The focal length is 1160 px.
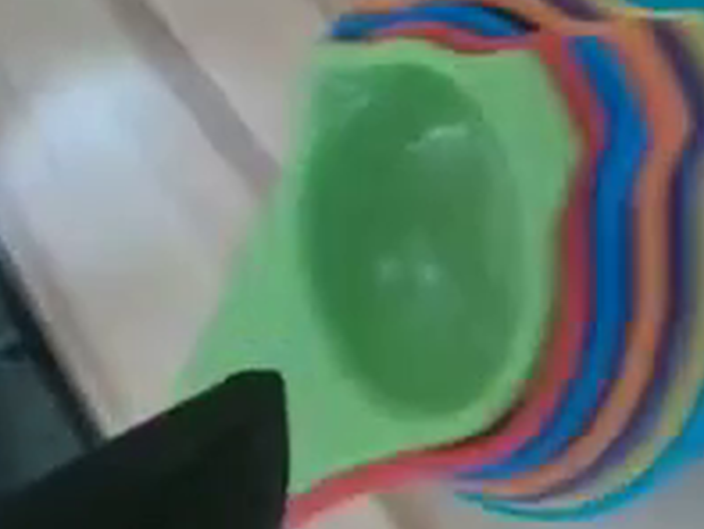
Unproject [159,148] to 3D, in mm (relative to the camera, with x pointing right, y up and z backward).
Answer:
(-57, 36, -369)

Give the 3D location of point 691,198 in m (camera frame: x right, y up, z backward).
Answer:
(0.042, 0.008, -0.139)

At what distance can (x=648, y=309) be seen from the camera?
141 millimetres

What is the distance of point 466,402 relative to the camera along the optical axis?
0.154 meters

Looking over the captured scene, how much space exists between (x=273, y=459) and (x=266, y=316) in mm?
85

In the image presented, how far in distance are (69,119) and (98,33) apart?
38 millimetres

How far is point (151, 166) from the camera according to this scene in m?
0.374

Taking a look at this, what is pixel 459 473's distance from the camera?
163 mm

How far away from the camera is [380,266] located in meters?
0.174

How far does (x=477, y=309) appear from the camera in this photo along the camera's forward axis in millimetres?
161

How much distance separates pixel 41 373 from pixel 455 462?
1.073 ft

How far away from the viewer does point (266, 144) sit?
320 millimetres

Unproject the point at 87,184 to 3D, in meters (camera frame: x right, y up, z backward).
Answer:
(-0.087, 0.028, -0.413)

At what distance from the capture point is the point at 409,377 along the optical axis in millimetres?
167

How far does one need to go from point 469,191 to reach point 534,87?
0.98 inches

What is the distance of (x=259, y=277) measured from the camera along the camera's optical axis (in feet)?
0.616

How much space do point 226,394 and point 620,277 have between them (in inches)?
2.29
